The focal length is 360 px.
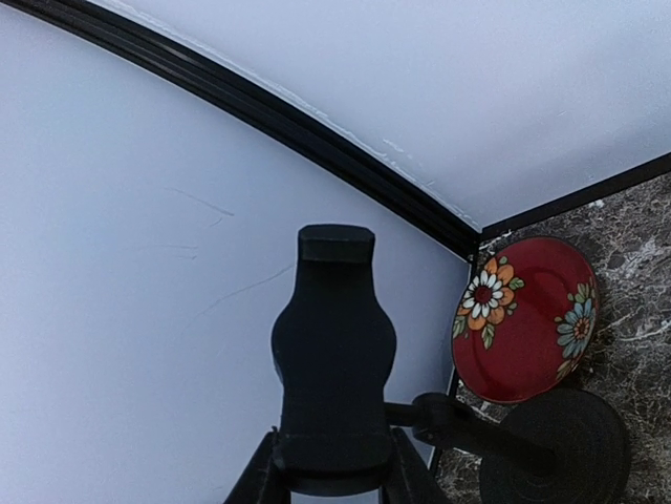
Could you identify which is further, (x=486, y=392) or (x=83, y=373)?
(x=486, y=392)

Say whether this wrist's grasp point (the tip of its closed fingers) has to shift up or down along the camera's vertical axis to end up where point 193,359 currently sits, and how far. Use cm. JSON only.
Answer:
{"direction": "down", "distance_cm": 3.3}

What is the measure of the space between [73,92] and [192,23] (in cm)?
13.7

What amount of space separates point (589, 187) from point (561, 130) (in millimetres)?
75

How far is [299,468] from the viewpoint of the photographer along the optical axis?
0.066 metres

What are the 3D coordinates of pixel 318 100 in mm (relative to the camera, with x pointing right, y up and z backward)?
(-9, 154, -341)

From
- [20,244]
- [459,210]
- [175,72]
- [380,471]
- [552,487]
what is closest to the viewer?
[380,471]

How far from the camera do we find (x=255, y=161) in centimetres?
35.0

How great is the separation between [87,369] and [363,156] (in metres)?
0.337

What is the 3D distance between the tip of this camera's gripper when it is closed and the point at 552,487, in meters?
0.179

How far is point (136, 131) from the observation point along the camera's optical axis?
296mm

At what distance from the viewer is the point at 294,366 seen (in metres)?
0.087

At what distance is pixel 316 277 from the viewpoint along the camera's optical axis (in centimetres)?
10.8

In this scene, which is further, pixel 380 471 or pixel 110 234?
pixel 110 234

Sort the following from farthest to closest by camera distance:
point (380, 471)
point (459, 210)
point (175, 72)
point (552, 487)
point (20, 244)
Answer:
point (459, 210) → point (175, 72) → point (20, 244) → point (552, 487) → point (380, 471)

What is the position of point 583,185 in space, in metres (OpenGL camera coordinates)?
(0.264, 0.070, -0.301)

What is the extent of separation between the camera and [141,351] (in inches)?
10.00

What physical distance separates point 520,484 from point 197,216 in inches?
12.98

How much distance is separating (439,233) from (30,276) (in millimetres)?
433

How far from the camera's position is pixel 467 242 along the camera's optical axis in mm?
433

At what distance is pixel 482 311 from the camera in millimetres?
338

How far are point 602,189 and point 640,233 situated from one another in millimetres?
70

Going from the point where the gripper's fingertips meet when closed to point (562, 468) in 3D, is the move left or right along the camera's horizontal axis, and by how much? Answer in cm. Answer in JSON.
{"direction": "right", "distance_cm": 14.4}

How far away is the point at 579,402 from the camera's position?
180 mm

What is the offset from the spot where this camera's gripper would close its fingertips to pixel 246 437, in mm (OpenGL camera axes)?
(-71, -102, -182)

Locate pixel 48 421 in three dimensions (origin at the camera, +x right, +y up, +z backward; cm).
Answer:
(-21.6, -13.0, -20.0)

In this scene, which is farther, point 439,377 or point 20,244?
point 439,377
